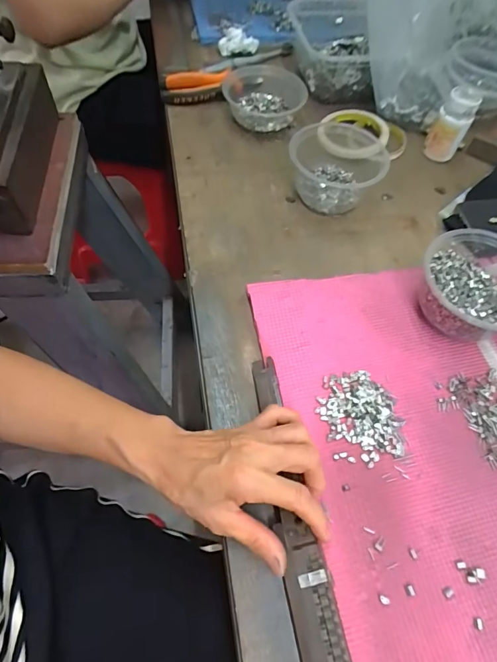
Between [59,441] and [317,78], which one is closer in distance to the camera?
[59,441]

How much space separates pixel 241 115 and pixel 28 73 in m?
0.279

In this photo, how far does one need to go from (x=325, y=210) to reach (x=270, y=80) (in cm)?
24.6

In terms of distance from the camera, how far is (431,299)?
0.387 m

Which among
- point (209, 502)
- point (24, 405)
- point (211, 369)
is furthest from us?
point (211, 369)

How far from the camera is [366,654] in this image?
279mm

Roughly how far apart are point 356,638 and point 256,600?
72 mm

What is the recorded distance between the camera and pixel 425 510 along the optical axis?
328mm

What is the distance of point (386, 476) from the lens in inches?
13.33

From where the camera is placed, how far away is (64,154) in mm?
558

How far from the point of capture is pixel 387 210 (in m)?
0.501

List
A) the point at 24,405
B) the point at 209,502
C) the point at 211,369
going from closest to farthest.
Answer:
the point at 209,502 < the point at 24,405 < the point at 211,369

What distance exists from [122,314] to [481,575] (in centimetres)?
101.6

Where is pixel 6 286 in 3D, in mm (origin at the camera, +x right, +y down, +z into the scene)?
(-298, -54, 507)

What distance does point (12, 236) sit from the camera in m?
0.490

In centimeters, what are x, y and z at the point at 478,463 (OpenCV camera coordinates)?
(19.6, 11.3, 35.0)

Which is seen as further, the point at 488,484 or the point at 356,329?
the point at 356,329

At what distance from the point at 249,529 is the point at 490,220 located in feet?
1.444

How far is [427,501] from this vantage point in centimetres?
33.2

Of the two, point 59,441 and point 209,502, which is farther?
point 59,441

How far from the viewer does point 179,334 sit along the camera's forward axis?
1113 millimetres

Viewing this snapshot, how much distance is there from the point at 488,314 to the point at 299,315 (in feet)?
0.555

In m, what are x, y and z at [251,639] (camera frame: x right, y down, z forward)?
(0.002, 0.216, 0.287)
